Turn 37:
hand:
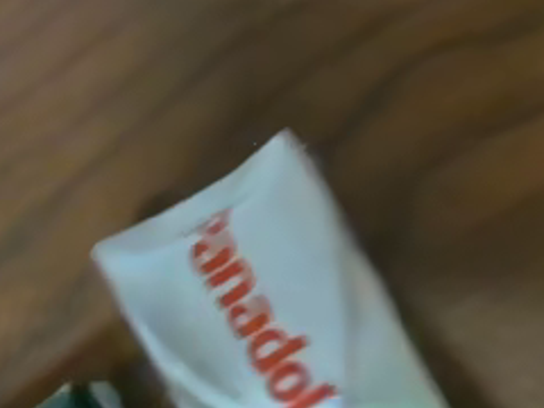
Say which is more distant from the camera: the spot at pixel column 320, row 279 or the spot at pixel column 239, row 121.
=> The spot at pixel column 239, row 121 is further.
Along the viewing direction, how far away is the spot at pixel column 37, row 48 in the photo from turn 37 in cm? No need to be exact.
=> That's 20 centimeters.
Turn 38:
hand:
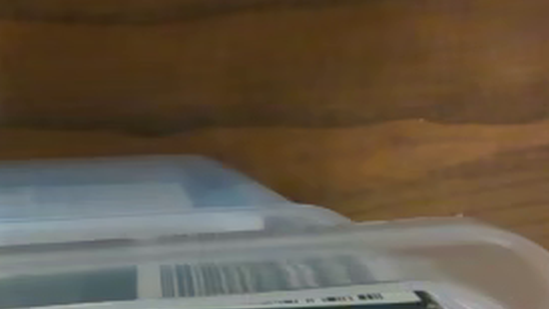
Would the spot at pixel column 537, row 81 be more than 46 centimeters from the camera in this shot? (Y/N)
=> N
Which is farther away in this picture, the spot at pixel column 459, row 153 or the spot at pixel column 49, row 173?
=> Farther: the spot at pixel column 459, row 153
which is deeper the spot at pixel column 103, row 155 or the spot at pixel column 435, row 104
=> The spot at pixel column 435, row 104 is deeper.
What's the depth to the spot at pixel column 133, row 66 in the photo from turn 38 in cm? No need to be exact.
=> Close to 15 centimeters.
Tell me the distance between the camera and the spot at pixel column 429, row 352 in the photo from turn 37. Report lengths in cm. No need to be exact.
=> I'd say 17 centimeters.
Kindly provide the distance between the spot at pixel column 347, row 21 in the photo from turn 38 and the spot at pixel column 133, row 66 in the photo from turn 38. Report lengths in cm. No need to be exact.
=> The distance is about 5 centimeters.
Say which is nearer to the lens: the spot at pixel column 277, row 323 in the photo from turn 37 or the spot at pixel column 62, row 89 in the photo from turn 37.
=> The spot at pixel column 277, row 323 in the photo from turn 37.
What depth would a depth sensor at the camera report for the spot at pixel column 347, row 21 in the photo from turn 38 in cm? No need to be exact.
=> Looks like 17 centimeters.
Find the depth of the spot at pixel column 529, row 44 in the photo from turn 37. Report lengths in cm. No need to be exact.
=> The camera is 18 centimeters from the spot at pixel column 529, row 44 in the photo from turn 37.
